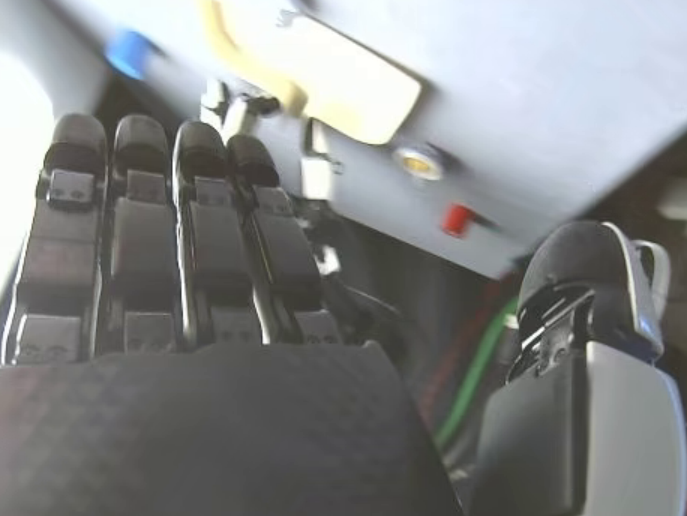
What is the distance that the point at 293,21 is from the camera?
0.394m

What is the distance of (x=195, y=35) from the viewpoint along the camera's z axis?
0.479 meters

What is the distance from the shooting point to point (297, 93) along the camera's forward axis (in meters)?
0.495

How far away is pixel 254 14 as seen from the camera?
1.317 ft
